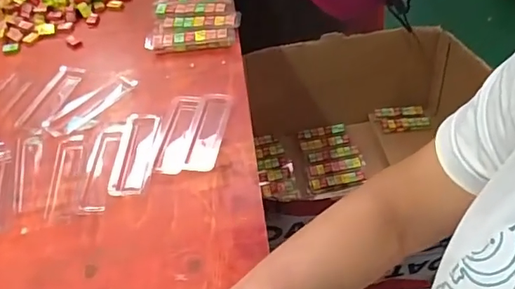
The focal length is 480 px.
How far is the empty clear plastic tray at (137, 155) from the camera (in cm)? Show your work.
Opposite edges: (147, 114), (124, 196)
Physical size ≈ 11.1 cm
Apparent size = sqrt((147 - 124)^2 + (196 - 114)^2) = 85 px
Depth = focal length * physical size / apparent size = 480 * 11.1 / 85 = 62.7 cm
